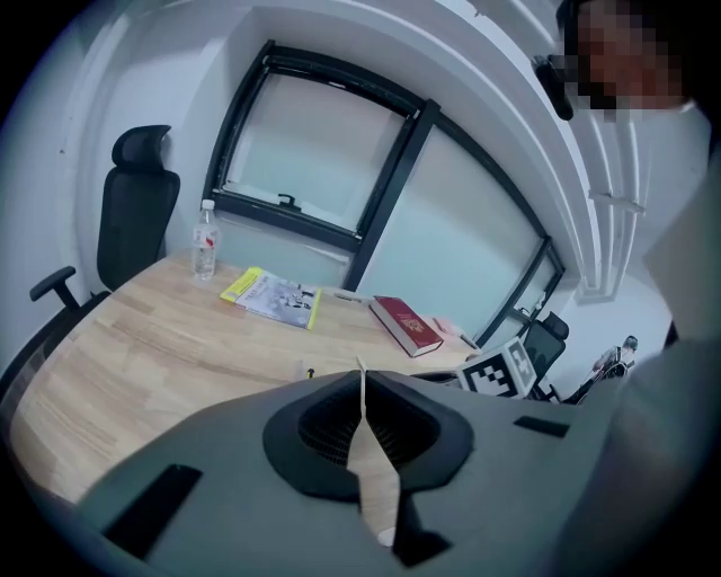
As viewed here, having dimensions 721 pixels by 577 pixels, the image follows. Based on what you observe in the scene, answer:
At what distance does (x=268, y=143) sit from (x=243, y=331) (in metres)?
0.930

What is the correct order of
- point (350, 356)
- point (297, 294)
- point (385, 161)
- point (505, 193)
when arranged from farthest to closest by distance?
point (505, 193) → point (385, 161) → point (297, 294) → point (350, 356)

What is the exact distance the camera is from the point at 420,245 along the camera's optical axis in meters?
1.091

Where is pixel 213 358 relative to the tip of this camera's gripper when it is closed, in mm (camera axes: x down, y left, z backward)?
(85, 293, -142)

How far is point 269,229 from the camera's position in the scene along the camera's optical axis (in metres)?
0.868

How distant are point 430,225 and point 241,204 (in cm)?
113.0

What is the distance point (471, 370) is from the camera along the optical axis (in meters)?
0.170

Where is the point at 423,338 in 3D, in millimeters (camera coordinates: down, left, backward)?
(173, -209, -542)

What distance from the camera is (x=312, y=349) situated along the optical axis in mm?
388

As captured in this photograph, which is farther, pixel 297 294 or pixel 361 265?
pixel 361 265

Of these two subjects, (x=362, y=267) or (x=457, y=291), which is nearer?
(x=362, y=267)

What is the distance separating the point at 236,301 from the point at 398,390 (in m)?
0.465

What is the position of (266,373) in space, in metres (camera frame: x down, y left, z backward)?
(0.168, 0.185, -0.285)

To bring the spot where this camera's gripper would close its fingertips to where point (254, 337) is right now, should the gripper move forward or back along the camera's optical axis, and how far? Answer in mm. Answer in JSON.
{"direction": "forward", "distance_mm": 232}

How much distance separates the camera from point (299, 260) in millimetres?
990

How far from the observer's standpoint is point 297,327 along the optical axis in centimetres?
43.3

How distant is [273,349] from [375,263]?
86.7cm

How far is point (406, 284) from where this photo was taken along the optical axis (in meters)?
1.217

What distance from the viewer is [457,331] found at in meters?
0.829

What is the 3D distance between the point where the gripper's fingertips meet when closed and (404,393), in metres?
0.039

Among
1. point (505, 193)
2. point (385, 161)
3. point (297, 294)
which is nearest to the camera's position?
point (297, 294)

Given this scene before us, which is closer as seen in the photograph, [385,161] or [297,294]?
[297,294]

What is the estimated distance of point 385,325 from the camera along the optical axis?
2.001ft

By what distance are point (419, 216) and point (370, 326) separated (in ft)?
2.608

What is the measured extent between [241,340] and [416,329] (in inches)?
20.85

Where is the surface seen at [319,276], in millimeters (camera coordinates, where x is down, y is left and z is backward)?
(-70, 266, -1058)

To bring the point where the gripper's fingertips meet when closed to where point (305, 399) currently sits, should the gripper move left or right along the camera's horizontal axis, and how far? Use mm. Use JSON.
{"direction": "left", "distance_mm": 33}
